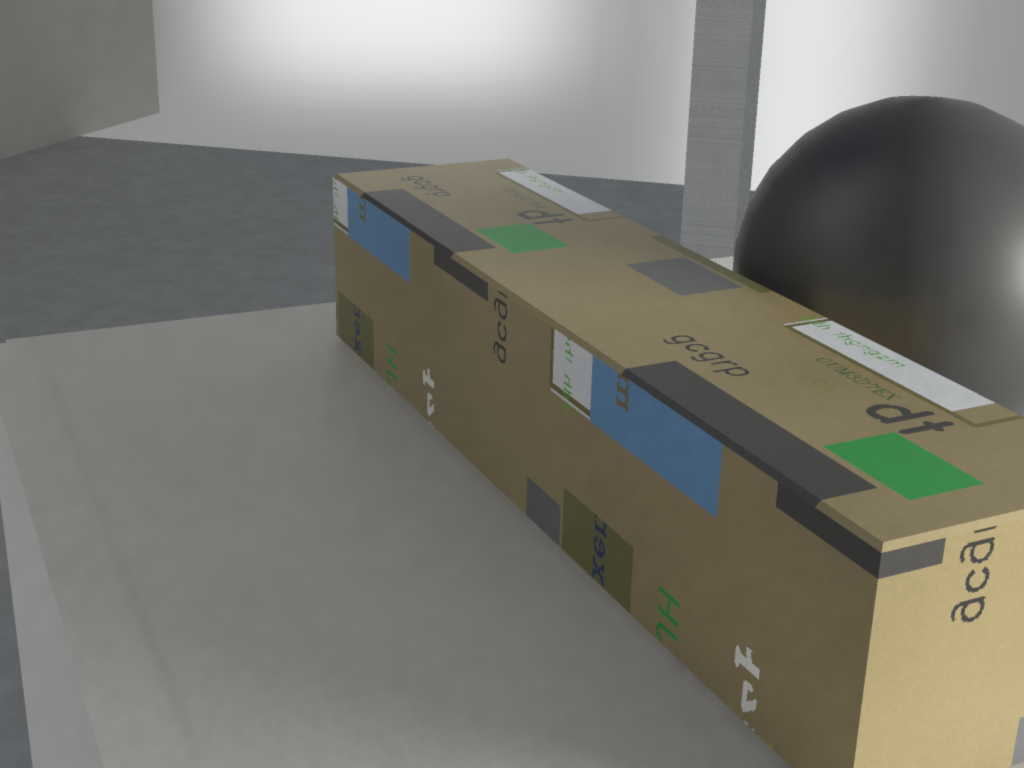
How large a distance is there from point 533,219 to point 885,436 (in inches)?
4.44

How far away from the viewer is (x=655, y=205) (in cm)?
473.5

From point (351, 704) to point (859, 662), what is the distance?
70 millimetres

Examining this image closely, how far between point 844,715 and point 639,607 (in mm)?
49

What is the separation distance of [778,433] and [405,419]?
11.4 cm

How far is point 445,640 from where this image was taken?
21.6 cm

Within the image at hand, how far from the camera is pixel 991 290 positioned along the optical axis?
243 millimetres

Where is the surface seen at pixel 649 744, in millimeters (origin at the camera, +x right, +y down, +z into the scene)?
(18, 48, 193)

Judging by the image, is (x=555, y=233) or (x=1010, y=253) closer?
(x=1010, y=253)

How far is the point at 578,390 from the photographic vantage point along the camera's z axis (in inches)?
8.96

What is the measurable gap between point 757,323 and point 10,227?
4405mm

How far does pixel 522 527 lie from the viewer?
25.0 cm

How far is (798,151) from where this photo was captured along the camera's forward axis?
266mm

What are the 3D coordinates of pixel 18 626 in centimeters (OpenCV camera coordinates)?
(-11.4, 5.6, 33.9)

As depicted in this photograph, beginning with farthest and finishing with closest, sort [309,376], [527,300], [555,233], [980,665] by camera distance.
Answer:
[309,376] > [555,233] > [527,300] > [980,665]

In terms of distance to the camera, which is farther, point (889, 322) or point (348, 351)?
point (348, 351)

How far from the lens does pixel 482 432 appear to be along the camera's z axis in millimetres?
265

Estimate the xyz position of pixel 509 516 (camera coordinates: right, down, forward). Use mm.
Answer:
(0, 23, 254)

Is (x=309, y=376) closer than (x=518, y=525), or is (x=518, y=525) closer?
(x=518, y=525)

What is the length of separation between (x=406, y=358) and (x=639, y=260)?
5.6 cm

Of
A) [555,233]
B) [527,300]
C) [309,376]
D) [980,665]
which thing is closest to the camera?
[980,665]

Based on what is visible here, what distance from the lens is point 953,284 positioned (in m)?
0.243

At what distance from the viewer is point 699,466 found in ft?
0.649
